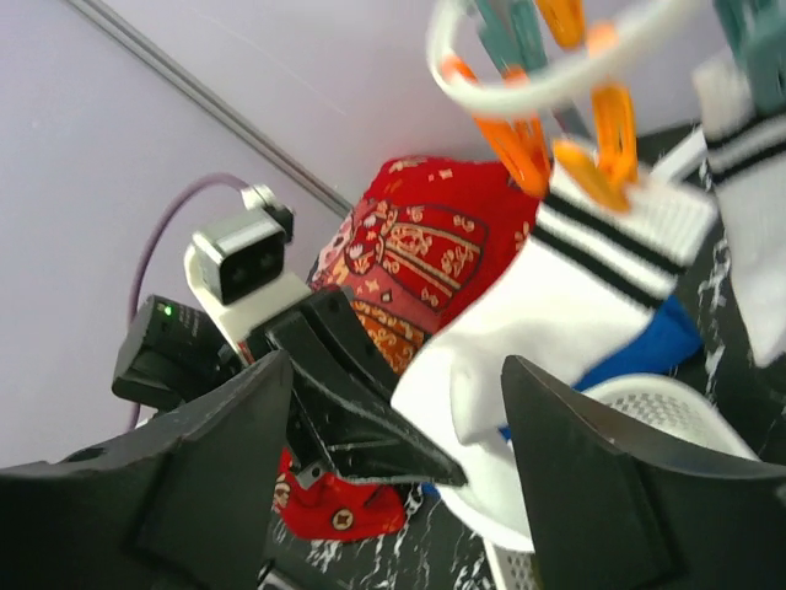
- fingertip-to-white perforated basket at 658,402 lateral offset: Right 24.5 cm
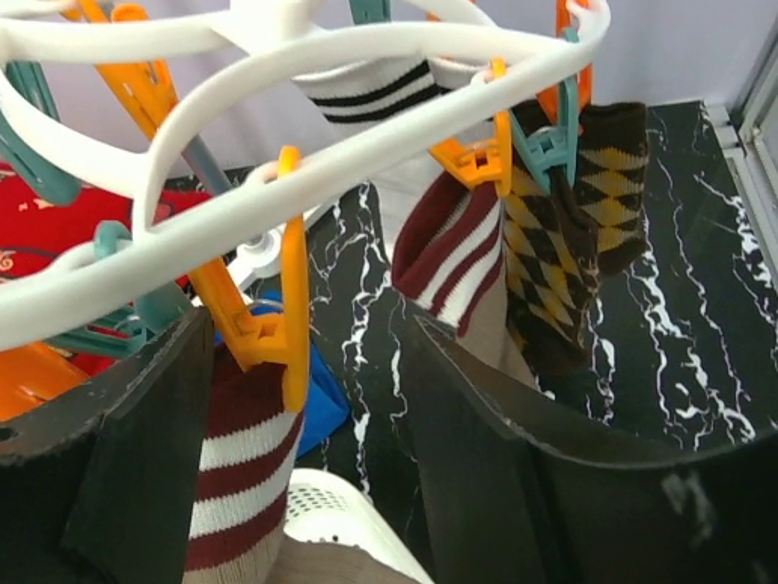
- fingertip-to-white perforated basket at 326,507 lateral offset: Right 1.9 cm
